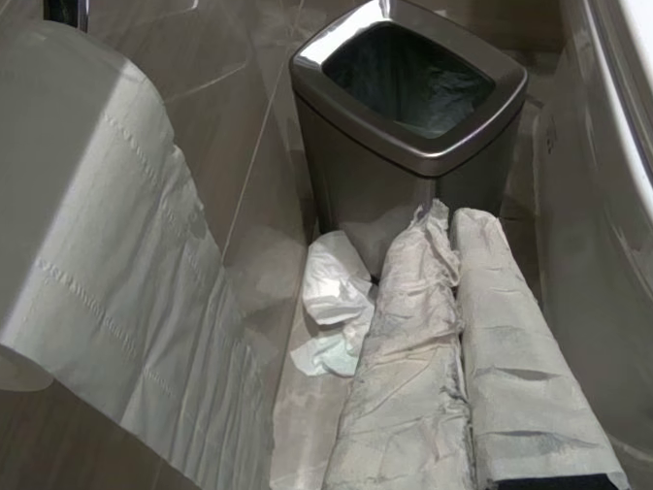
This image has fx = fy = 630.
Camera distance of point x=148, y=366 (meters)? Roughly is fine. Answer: 0.25 meters
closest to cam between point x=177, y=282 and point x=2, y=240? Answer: point x=2, y=240
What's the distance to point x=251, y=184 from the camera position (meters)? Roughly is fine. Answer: 0.63 meters
